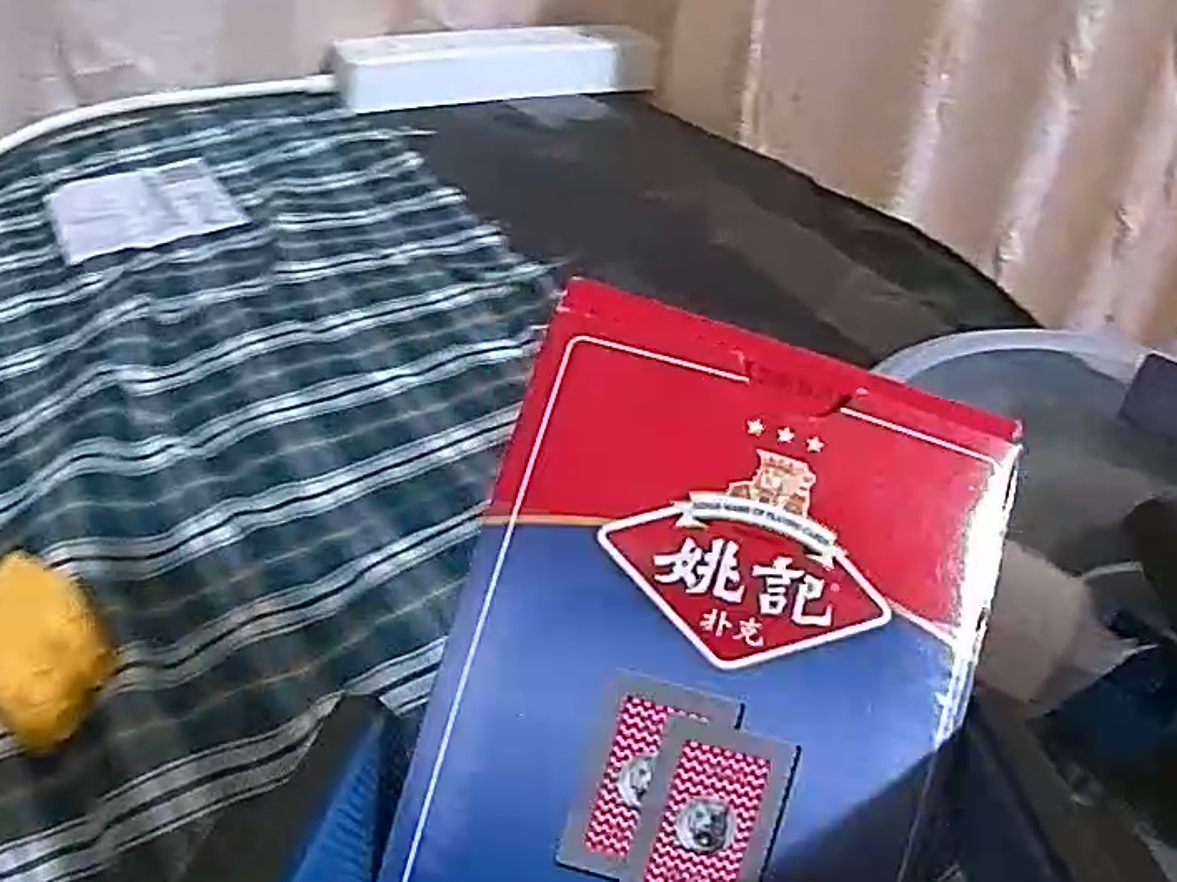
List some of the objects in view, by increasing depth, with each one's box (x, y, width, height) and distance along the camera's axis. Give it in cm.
1. white paper: [47, 160, 198, 105], 37.5 cm
2. white power strip: [330, 27, 329, 84], 49.5 cm

